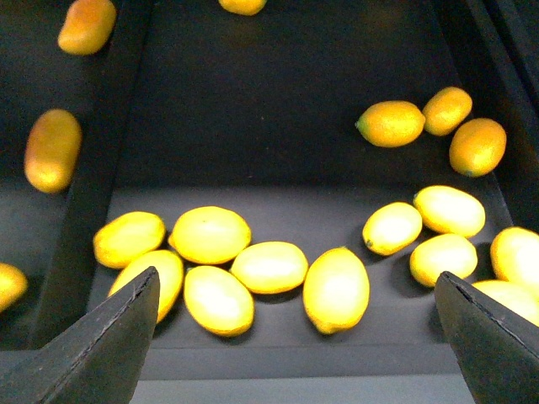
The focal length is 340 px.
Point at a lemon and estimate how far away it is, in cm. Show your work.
Pixel: (336, 289)
Edge pixels: (325, 252), (347, 329)
Apparent size = √((347 − 325)² + (329 − 252)²) = 80 px
Real size ≈ 8.1 cm
Distance from the camera = focal length × real size ÷ apparent size = 340 × 8.1 ÷ 80 = 34.4 cm
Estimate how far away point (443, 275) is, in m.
0.096
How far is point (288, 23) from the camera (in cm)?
59.6
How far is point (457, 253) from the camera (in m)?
0.364
